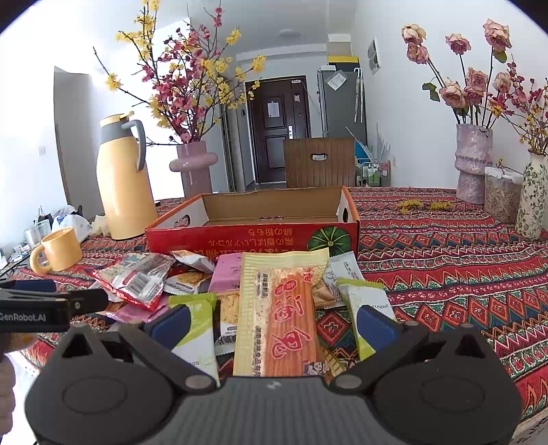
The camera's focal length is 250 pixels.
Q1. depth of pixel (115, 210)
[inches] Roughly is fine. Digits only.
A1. 21

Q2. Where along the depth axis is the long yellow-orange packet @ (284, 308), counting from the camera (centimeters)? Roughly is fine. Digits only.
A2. 23

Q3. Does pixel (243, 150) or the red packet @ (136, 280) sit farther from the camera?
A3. pixel (243, 150)

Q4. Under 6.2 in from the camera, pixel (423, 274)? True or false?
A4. False

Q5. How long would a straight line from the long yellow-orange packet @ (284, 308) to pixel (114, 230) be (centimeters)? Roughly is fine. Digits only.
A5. 53

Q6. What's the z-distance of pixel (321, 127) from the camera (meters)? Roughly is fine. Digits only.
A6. 4.23

